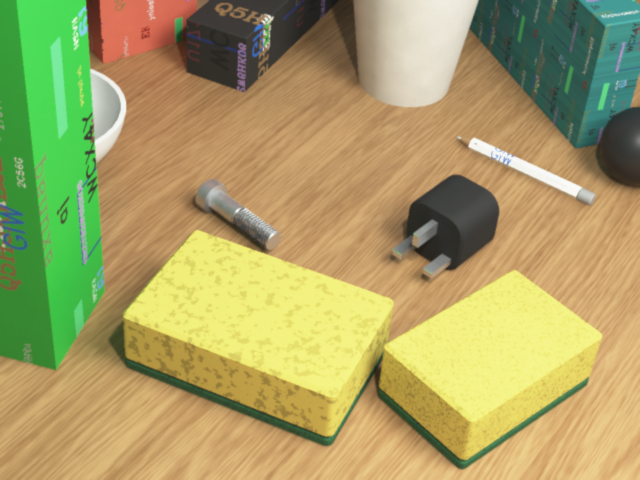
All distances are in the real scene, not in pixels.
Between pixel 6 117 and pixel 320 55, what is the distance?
0.369 m

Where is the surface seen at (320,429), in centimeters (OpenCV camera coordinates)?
(0.0, 9.0, 58.7)

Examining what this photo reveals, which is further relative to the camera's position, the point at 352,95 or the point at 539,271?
the point at 352,95

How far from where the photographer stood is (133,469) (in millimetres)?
576

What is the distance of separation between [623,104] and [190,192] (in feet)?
0.915

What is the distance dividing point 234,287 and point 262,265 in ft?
0.072

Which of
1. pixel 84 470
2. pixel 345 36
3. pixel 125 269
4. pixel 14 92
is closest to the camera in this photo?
pixel 14 92

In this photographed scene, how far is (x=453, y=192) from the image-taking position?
68.8 cm

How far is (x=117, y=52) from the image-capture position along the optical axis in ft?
2.729

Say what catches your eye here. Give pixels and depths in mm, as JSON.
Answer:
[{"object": "bolt", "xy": [235, 213], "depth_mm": 701}, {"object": "sponge", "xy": [487, 367], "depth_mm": 589}]

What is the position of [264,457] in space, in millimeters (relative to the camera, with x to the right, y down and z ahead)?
(-26, 103, 587)

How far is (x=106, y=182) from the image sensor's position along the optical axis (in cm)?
73.6

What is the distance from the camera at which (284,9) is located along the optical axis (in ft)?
2.717

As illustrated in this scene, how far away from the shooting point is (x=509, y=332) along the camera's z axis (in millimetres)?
608

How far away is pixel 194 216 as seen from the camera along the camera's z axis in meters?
0.718

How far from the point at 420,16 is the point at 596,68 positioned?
0.112 meters

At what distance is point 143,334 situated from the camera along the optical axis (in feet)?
1.974

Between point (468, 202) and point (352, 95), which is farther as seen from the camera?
point (352, 95)
